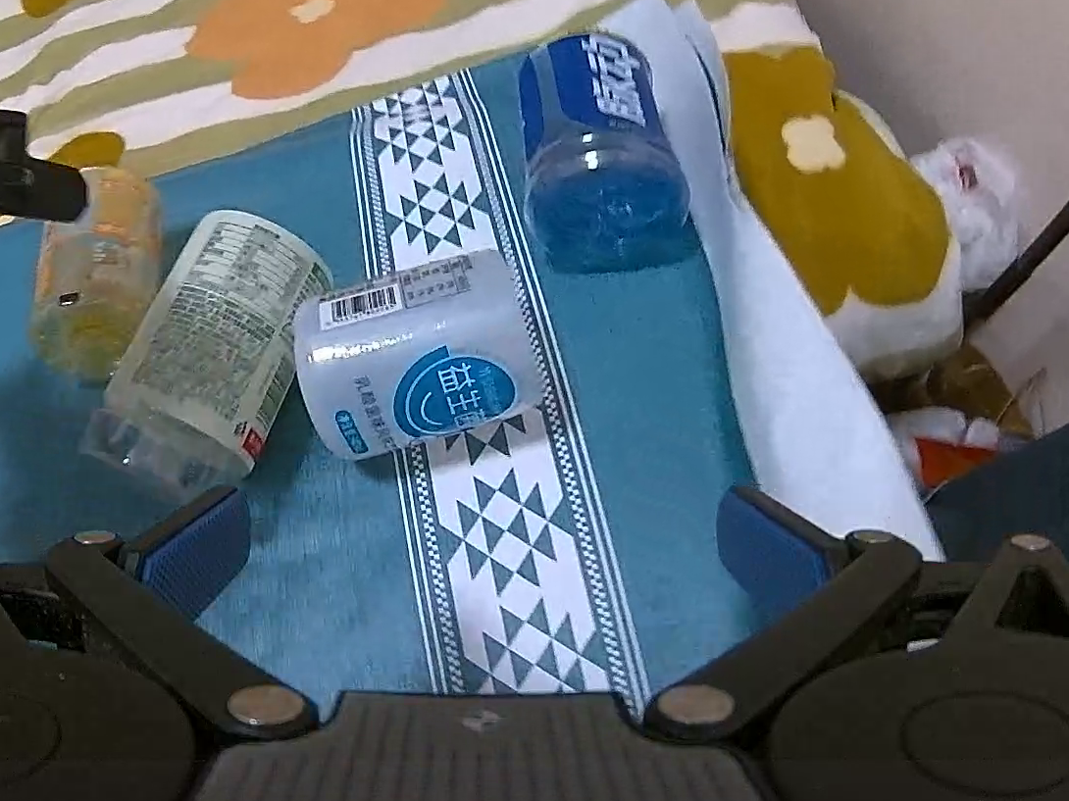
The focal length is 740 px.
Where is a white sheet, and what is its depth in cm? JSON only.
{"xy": [780, 325], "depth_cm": 22.1}
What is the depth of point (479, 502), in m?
0.256
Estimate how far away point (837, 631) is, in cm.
6.5
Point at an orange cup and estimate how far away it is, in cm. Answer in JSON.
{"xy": [94, 281], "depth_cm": 26.3}
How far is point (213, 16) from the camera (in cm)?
74.9
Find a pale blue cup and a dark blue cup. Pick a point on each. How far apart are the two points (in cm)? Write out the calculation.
Pale blue cup: pixel (413, 355), depth ≈ 22.6 cm
Dark blue cup: pixel (598, 154), depth ≈ 26.0 cm
Offset across the image ≈ 9.5 cm
Depth offset = 26.0 − 22.6 = 3.4 cm
Total distance = √(offset across the image² + depth offset²) = √(9.5² + 3.4²) = 10.1 cm
